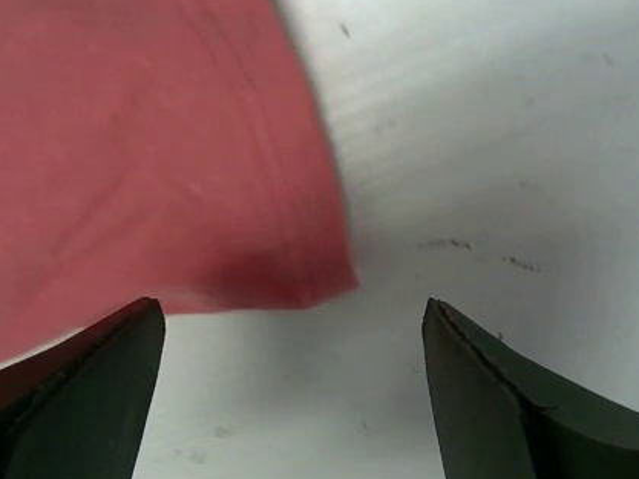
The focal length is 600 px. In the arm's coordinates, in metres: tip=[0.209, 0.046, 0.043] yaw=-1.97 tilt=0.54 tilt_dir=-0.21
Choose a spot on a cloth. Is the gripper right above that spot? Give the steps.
Cloth: pixel (74, 126)
Going straight down, the gripper lands at: (308, 267)
Error right in the image ≈ -0.068 m
Error up in the image ≈ 0.041 m
Image right, in the arm's axes = (cos(yaw), sin(yaw)) = (cos(-1.97), sin(-1.97)) = (-0.389, -0.921)
Image up, in the arm's axes = (-sin(yaw), cos(yaw)) = (0.921, -0.389)
Move = error right * image right + error up * image up = -0.068 * (-0.389, -0.921) + 0.041 * (0.921, -0.389) = (0.064, 0.047) m
Target = tip + move = (0.209, 0.046) + (0.064, 0.047) = (0.273, 0.093) m
Distance to move = sqrt(0.064^2 + 0.047^2) = 0.079 m
Lined up (within 0.02 m)? 0.079 >= 0.02, so no
